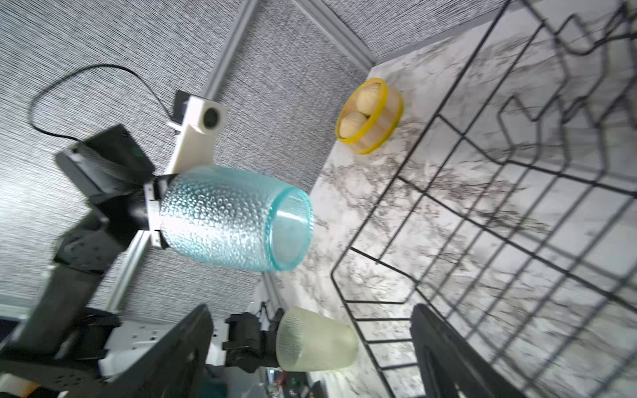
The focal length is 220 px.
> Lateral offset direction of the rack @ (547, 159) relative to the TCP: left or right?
right
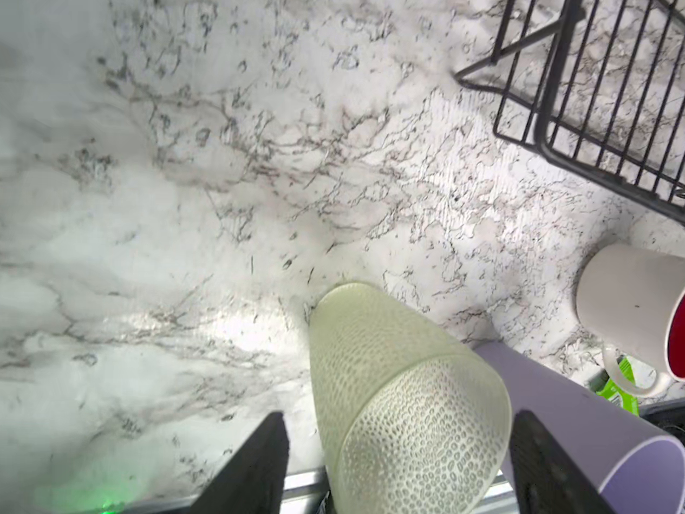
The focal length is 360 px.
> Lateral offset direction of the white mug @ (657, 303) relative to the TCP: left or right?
right
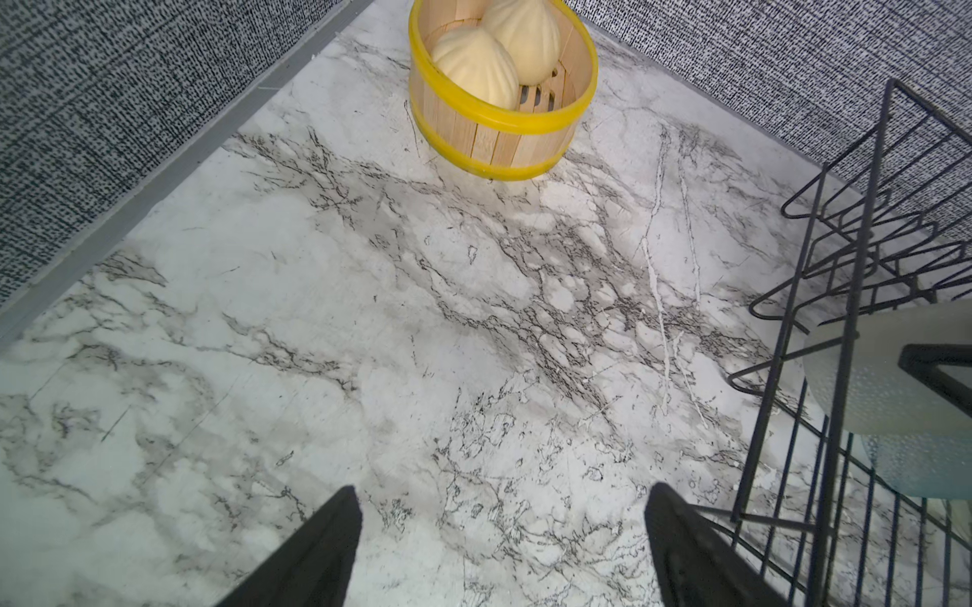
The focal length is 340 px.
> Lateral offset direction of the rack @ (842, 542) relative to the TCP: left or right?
right
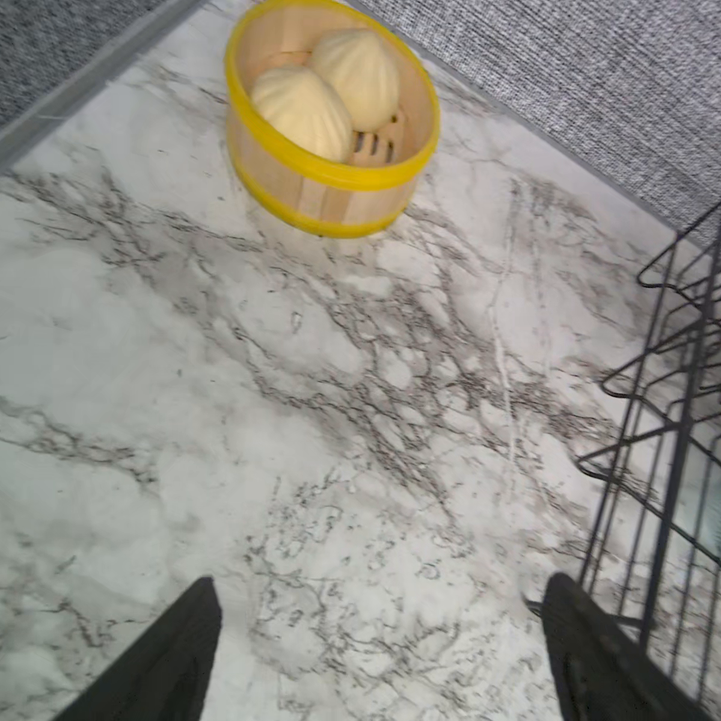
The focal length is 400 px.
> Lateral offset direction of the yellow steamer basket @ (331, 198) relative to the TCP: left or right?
left
